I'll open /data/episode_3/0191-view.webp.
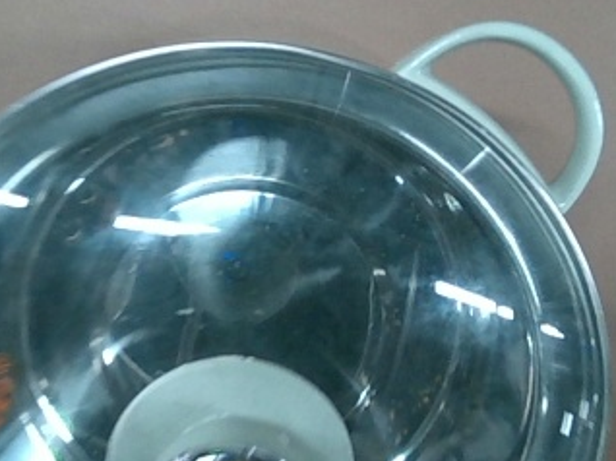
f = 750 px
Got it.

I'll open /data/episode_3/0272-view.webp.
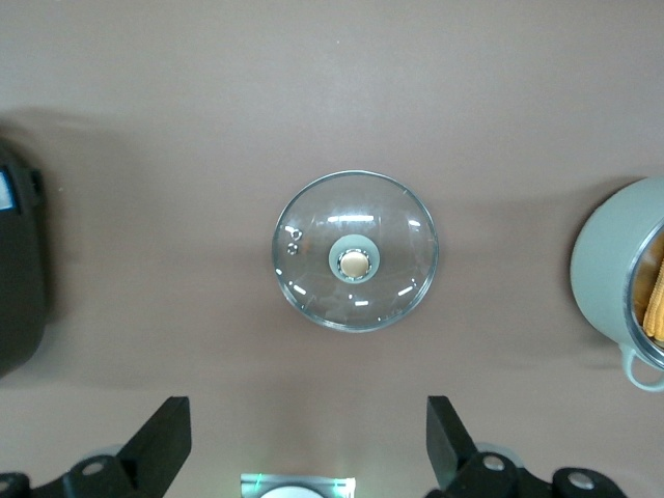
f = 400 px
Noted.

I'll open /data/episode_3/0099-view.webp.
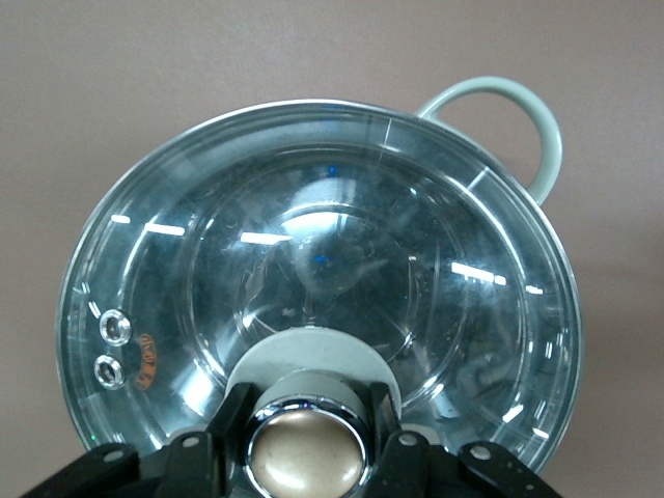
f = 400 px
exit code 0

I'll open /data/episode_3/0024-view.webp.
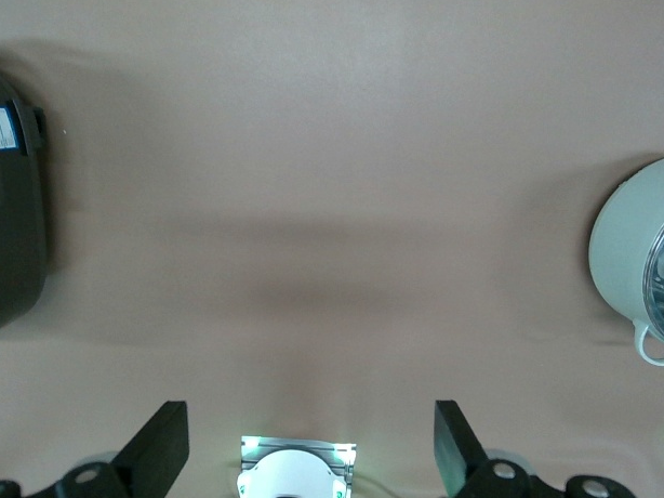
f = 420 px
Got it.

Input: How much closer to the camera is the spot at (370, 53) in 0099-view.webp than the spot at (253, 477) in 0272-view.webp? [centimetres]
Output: 40.1
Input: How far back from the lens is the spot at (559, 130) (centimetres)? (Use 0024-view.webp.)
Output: 55.2
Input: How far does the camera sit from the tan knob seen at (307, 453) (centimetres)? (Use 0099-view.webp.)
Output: 13.4
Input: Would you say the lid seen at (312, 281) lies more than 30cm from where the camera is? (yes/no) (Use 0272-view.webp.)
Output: yes
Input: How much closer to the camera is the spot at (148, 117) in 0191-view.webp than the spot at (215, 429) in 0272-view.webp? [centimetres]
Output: 42.5
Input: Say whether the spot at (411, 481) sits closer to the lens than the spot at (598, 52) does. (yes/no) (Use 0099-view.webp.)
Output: yes
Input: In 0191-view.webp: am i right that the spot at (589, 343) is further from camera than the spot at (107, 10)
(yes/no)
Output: no
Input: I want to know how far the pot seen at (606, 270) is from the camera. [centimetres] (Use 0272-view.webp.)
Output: 48.7
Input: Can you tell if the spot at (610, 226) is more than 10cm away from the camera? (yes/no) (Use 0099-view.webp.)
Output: yes
